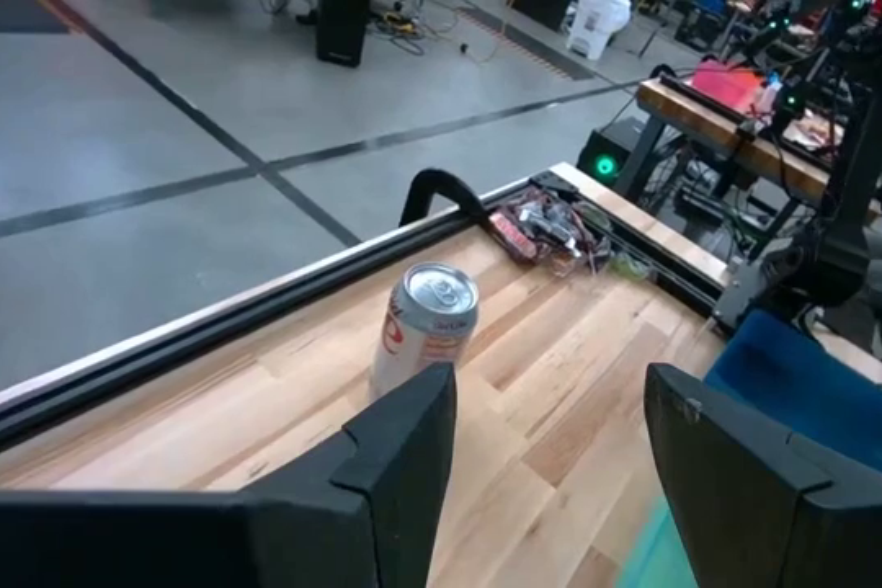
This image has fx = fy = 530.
The distance separating the silver can from the fingertips is 26 cm.
